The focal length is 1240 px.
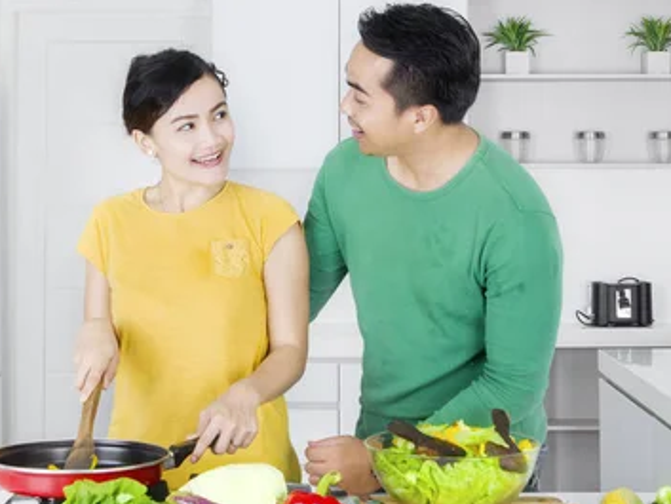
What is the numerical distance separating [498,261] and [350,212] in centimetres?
32

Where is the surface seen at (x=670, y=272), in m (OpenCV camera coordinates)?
(1.38, 0.09, 5.13)

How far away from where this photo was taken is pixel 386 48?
2234mm

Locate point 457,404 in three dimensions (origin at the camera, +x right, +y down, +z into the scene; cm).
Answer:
(21, 27, 218)

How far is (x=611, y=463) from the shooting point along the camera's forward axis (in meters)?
3.79

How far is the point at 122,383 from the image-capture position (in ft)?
7.64

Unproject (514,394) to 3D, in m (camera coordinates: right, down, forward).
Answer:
(0.32, 0.25, 2.21)

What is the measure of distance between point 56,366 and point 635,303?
2356 mm

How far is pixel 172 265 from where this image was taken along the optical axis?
7.55ft

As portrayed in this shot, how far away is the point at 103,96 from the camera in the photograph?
512cm

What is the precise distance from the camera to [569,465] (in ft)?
16.6

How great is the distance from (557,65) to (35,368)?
248cm

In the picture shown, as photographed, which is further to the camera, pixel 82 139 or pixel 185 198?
pixel 82 139

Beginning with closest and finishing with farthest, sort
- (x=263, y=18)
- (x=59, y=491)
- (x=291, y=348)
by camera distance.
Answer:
(x=59, y=491)
(x=291, y=348)
(x=263, y=18)

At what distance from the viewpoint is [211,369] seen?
7.46 ft

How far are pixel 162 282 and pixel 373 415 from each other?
1.66ft

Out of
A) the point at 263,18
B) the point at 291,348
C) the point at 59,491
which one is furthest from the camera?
the point at 263,18

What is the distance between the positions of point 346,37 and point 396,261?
252 cm

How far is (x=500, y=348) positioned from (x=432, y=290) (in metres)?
0.18

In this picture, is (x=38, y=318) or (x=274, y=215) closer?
(x=274, y=215)

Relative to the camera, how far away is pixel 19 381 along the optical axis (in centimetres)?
514

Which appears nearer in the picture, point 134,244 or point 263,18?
point 134,244

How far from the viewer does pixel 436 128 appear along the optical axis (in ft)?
7.48
